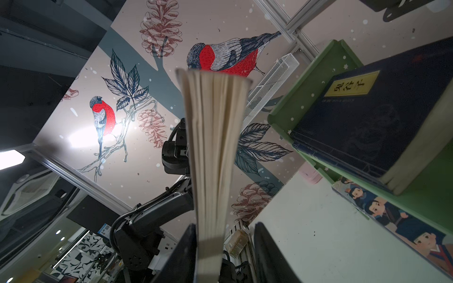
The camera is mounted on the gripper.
1. How far does the yellow label at [356, 85] sit to either side of the jaws? Measure in m. No need to be exact. Just the number. Positive means left.
-0.19
2. Determine how far the end effector tips are from the book at [375, 124]. Measure in m. No need to be exact. Just the number.
0.20
3. What is the remaining forward travel for the fingers to reach the yellow label at [356, 85]? Measure in m. No need to be exact. Just the number.
0.17
